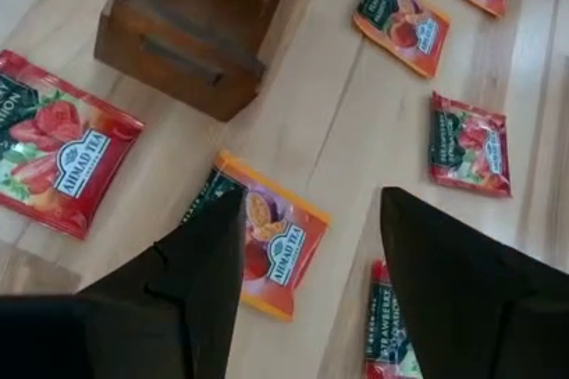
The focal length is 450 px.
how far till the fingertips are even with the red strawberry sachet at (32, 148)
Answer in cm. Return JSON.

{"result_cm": 9.4}

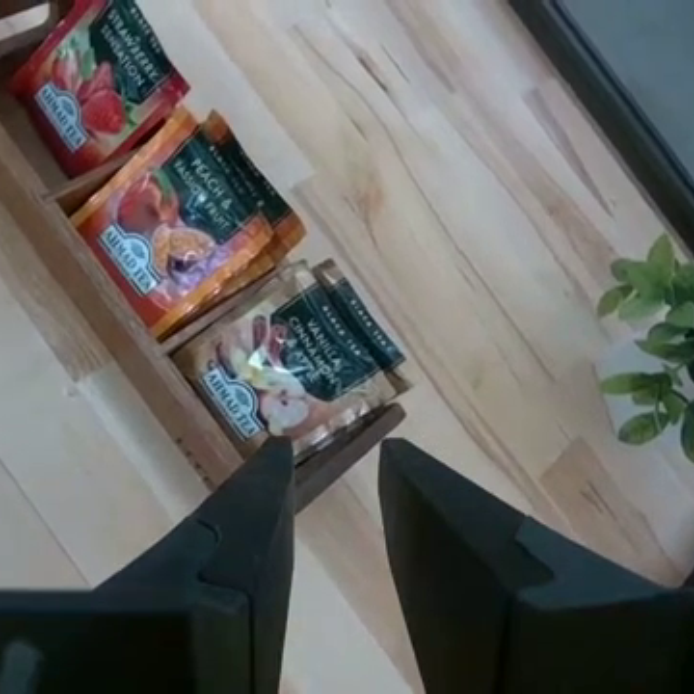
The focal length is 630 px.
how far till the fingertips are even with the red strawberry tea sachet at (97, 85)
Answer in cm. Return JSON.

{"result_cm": 20.5}

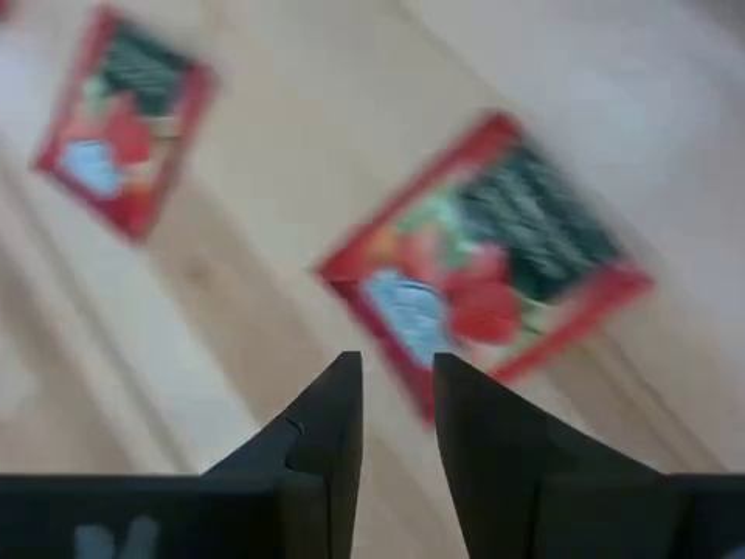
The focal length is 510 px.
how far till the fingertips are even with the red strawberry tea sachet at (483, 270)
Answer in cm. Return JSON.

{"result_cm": 4.7}

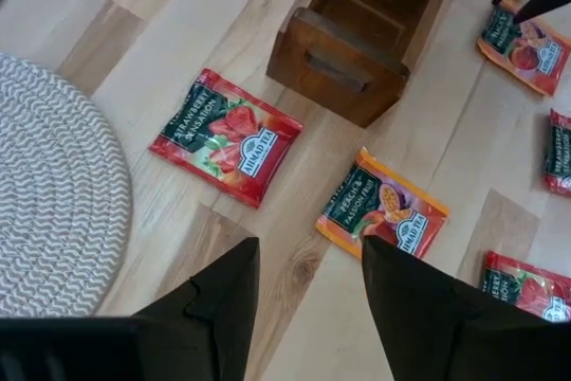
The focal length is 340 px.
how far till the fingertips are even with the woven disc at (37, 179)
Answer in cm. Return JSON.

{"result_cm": 8.2}

